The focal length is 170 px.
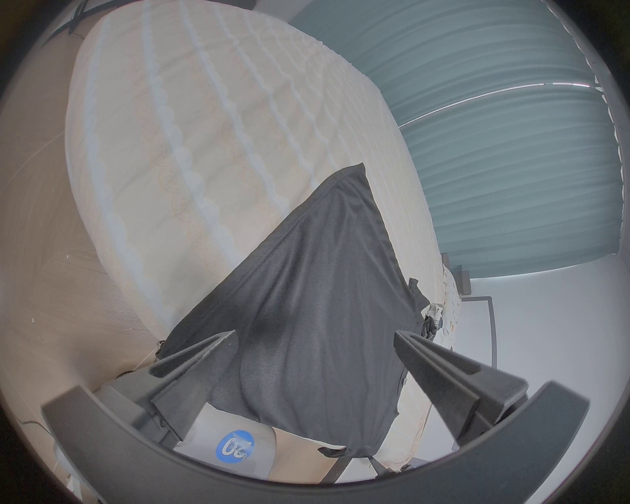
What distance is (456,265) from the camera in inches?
61.57

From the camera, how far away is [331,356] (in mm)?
219

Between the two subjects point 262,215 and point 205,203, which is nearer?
point 205,203

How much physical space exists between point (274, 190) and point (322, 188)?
0.082 meters

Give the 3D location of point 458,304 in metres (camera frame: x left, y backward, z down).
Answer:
(-1.282, -1.205, 0.472)

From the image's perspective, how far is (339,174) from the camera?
27.7 centimetres

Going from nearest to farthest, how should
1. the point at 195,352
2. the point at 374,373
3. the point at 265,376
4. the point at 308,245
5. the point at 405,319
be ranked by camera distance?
1. the point at 195,352
2. the point at 265,376
3. the point at 308,245
4. the point at 374,373
5. the point at 405,319

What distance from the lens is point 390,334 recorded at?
35.9 centimetres

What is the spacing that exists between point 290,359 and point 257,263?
0.380 feet

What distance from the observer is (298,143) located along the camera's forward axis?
0.747ft

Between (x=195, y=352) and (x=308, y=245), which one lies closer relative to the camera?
(x=195, y=352)

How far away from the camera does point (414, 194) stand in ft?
2.558

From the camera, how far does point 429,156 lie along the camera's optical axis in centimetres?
114.7

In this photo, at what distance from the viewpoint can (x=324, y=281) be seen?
0.734ft

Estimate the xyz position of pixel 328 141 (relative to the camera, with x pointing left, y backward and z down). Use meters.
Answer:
(-0.025, -0.280, -0.202)

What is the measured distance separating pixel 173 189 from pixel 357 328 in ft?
0.997

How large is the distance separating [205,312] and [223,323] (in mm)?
19

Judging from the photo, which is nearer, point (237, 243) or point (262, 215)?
point (237, 243)

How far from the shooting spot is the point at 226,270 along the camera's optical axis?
144mm

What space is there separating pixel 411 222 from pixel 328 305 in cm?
56.5

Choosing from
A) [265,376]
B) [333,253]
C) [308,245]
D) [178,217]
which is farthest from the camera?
[333,253]

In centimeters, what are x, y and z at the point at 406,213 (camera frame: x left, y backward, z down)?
(-33.7, -57.8, -14.3)

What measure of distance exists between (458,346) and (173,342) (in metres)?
1.859
